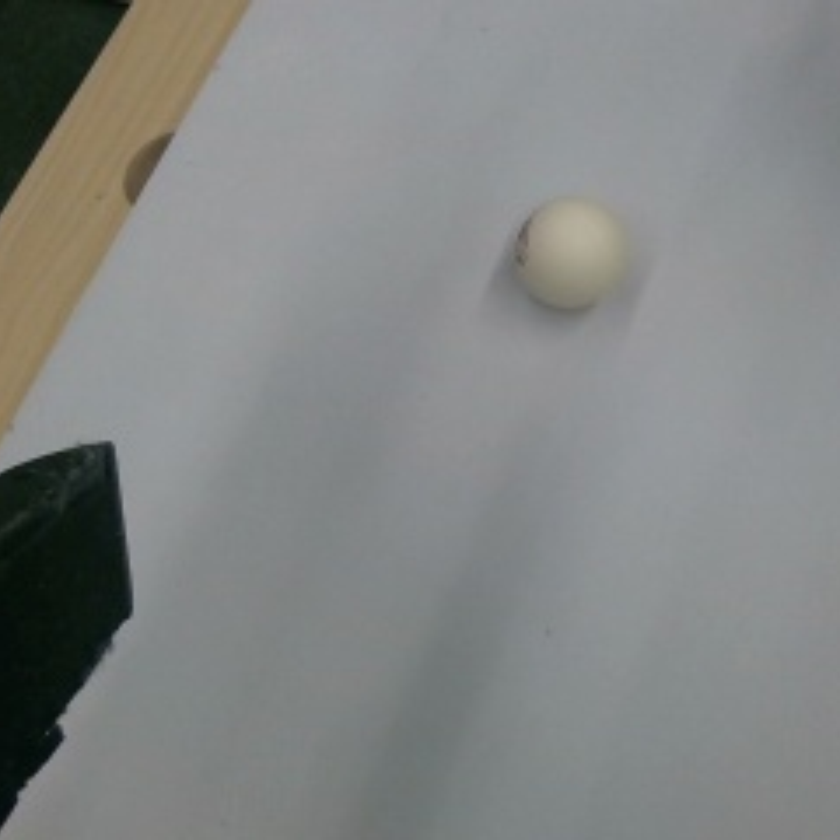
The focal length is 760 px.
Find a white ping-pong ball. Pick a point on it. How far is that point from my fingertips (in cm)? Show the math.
Where the fingertips would meet: pixel (495, 470), depth ~ 11.4 cm
White ping-pong ball: pixel (572, 257), depth ~ 26.5 cm
Forward = object depth - fingertip depth = 26.5 - 11.4 = 15.1 cm
Right of the fingertips ~ 4.0 cm
Down from the fingertips ~ -6.4 cm
Distance = sqrt(forward**2 + right**2 + down**2) = sqrt(15.1**2 + 4.0**2 + (-6.4)**2) = 16.9 cm
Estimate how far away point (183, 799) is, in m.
0.265
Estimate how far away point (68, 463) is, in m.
0.080
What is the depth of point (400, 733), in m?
0.258
